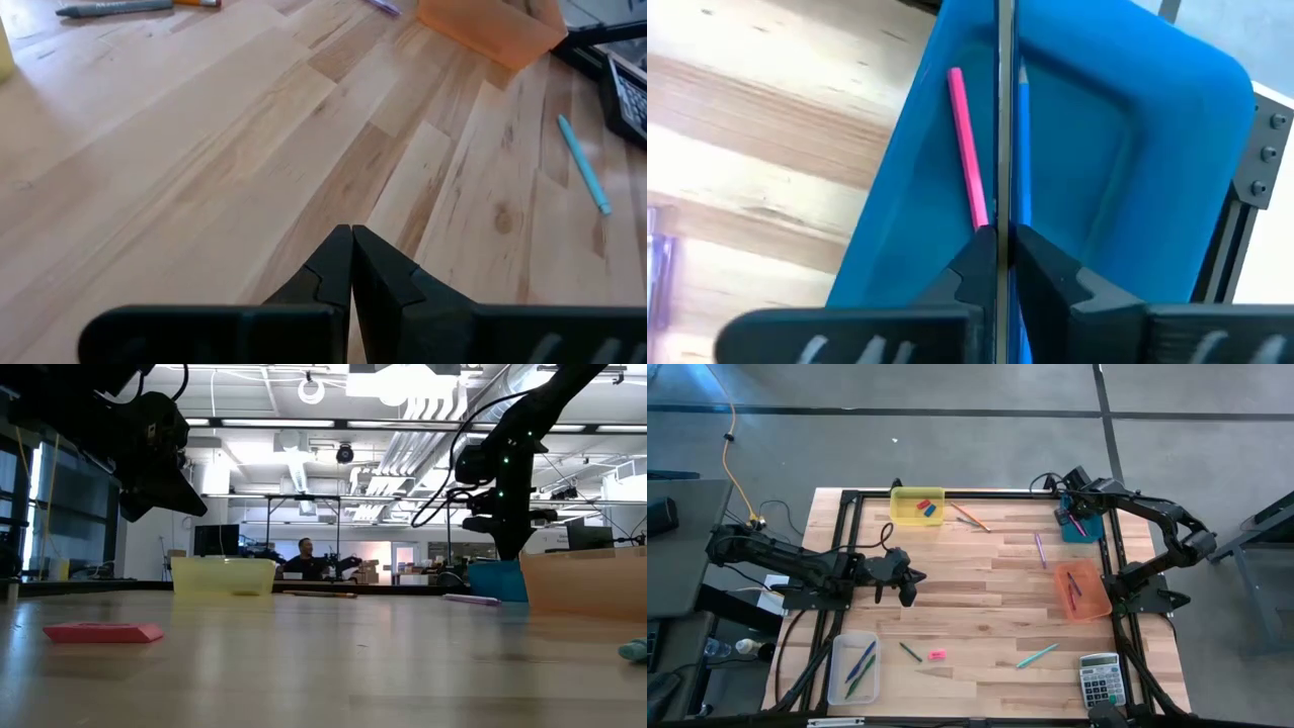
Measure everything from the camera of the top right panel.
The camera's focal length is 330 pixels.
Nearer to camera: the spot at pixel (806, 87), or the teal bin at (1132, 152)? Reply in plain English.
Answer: Should be the spot at pixel (806, 87).
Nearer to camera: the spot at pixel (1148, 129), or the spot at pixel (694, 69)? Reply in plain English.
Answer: Should be the spot at pixel (694, 69).
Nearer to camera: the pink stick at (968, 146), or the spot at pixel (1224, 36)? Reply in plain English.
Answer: Should be the pink stick at (968, 146).
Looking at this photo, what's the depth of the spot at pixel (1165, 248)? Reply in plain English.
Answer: 16.9 centimetres from the camera.
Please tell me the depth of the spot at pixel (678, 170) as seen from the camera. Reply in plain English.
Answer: 14.8 centimetres from the camera.
